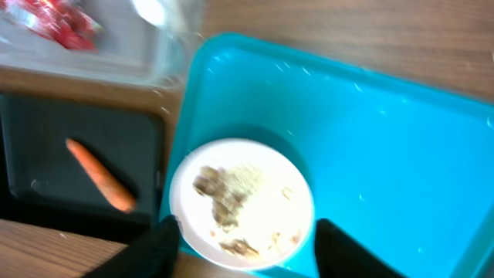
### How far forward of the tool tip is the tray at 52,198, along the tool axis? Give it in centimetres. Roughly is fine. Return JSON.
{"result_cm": 23}

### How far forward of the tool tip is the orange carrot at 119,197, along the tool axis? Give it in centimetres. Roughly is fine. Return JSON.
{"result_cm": 20}

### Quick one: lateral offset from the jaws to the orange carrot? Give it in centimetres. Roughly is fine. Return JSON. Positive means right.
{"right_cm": -17}

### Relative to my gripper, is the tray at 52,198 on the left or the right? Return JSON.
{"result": "left"}

